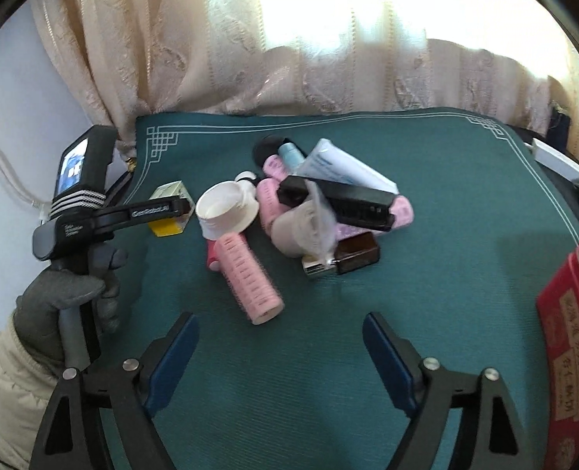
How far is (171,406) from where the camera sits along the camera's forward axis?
127 mm

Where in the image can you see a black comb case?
(340, 203)

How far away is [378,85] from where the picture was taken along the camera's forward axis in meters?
0.346

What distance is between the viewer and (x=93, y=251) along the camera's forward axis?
15.2 centimetres

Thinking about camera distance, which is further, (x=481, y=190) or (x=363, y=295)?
(x=481, y=190)

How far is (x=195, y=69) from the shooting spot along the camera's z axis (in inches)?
12.80

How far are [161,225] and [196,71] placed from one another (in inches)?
11.34

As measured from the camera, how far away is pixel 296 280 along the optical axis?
0.600 feet

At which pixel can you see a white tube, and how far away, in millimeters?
[347, 168], 166 millimeters

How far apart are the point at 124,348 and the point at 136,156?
443 mm

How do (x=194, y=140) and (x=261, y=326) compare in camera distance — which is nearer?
(x=261, y=326)

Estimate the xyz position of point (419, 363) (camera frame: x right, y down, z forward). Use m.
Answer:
(0.048, 0.046, 0.069)

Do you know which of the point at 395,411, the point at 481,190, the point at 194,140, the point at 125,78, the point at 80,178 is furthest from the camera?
the point at 194,140

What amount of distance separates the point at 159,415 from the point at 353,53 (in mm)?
512

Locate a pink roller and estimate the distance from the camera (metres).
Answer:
(248, 281), 0.159 metres

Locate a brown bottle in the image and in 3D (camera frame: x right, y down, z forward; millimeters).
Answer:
[359,252], at (50, 12, 166)

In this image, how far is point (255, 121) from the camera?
448mm

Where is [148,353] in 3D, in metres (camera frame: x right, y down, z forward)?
(-0.053, 0.044, 0.071)

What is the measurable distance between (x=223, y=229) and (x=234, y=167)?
0.166 m

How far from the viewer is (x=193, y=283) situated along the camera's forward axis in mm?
206

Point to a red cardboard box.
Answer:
(569,335)

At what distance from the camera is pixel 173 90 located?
0.371 m
